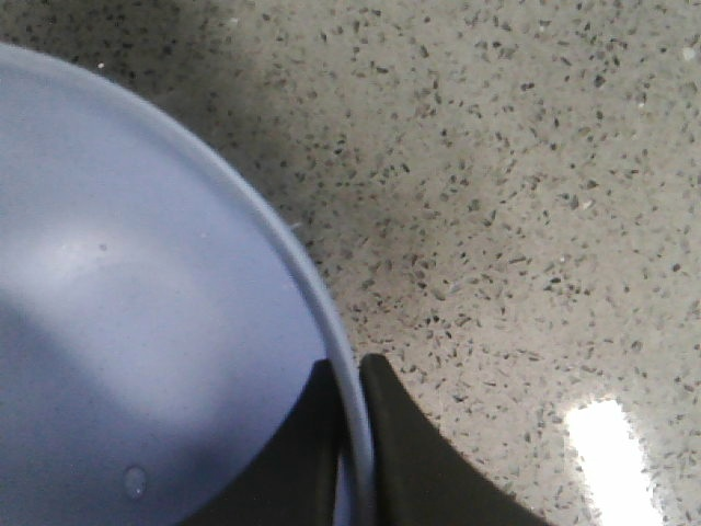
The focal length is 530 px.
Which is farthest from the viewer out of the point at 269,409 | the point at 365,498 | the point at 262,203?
the point at 269,409

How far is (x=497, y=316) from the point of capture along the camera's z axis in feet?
0.518

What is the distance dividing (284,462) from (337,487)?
2.4 cm

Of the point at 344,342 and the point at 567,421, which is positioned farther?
the point at 567,421

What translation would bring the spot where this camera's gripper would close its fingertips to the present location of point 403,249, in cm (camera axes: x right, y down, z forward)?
(1.4, -3.3, 4.1)

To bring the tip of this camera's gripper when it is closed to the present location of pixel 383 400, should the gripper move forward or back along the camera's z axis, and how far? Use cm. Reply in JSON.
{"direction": "back", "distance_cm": 2.4}

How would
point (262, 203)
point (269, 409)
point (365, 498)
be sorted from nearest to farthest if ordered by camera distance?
1. point (365, 498)
2. point (262, 203)
3. point (269, 409)

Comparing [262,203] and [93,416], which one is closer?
[262,203]

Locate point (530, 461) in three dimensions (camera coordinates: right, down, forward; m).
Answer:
(0.052, 0.062, 0.160)

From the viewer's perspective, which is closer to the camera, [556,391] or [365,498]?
[365,498]

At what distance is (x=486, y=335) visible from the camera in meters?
0.158

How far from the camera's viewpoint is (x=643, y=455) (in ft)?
0.517

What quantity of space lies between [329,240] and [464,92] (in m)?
0.058

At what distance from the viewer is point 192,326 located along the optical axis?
14.6cm

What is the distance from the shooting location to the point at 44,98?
0.107m

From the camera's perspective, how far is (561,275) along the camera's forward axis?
0.513 feet

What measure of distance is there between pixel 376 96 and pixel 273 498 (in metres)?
0.118

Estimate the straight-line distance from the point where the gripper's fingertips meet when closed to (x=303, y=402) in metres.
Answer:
0.027

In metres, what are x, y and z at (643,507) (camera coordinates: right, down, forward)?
(0.085, 0.075, 0.158)

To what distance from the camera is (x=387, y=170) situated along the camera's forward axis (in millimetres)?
157

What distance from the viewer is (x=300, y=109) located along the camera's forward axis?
0.517 ft

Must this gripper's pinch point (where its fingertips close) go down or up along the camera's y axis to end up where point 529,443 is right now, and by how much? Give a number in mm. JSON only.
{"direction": "down", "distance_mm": 25}

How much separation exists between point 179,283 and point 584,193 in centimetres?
11.6

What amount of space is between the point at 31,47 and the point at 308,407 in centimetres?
14.3

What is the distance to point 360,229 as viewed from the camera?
0.159m

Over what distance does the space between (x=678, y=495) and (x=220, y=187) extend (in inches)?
6.14

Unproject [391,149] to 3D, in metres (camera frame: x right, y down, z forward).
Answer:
(0.011, -0.030, 0.157)
